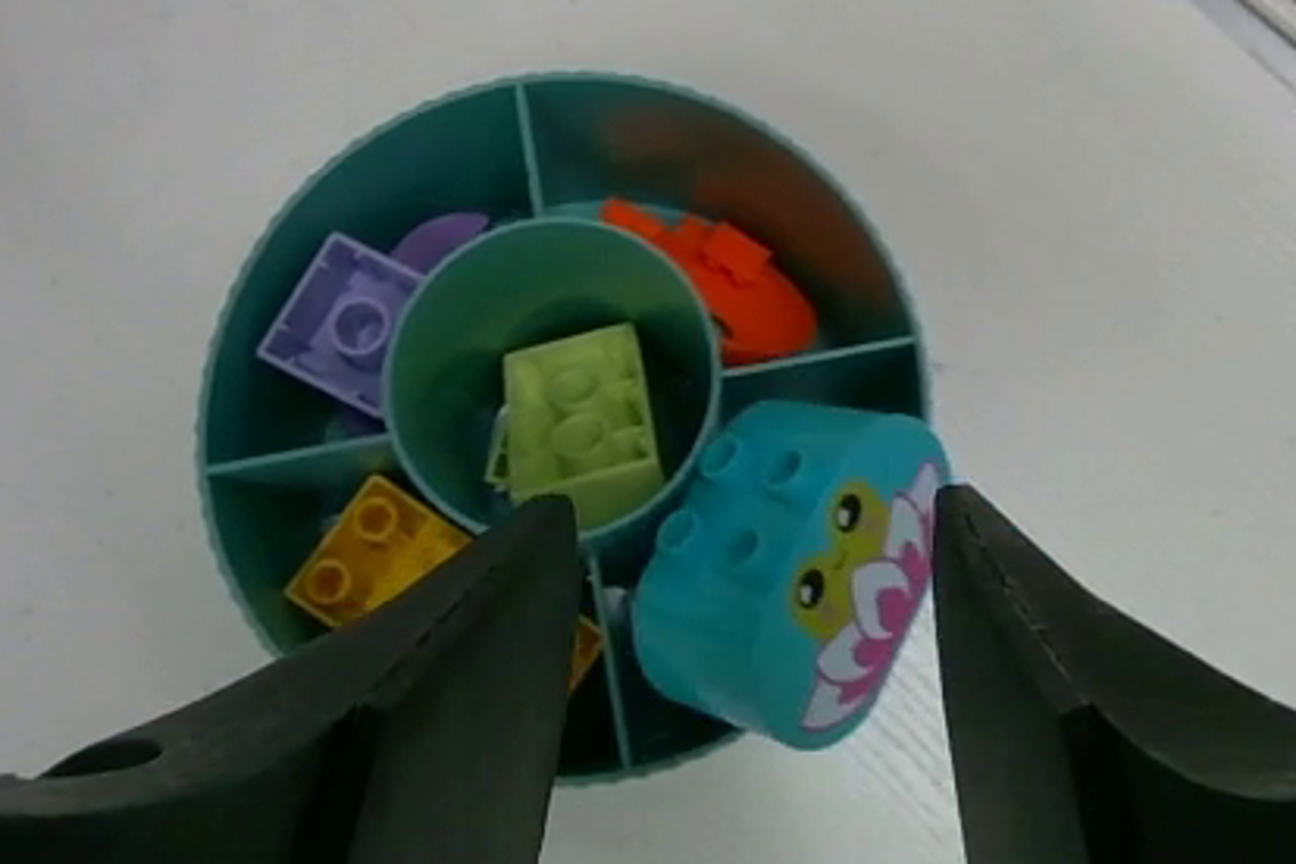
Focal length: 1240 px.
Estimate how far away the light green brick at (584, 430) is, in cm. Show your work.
Physical size ≈ 3.7 cm
Endpoints: (493, 449), (652, 417)
Size in the image = √((652 − 493)² + (449 − 417)²) = 162 px
Depth = focal length × physical size ÷ size in the image = 1240 × 3.7 ÷ 162 = 28.3 cm
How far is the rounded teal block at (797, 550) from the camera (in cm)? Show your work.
Physical size ≈ 6.1 cm
Endpoints: (725, 720), (859, 407)
Size in the image = √((859 − 725)² + (720 − 407)²) = 340 px
Depth = focal length × physical size ÷ size in the image = 1240 × 6.1 ÷ 340 = 22.2 cm
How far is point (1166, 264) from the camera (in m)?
0.372
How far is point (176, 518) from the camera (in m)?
0.335
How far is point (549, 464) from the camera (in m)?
0.267
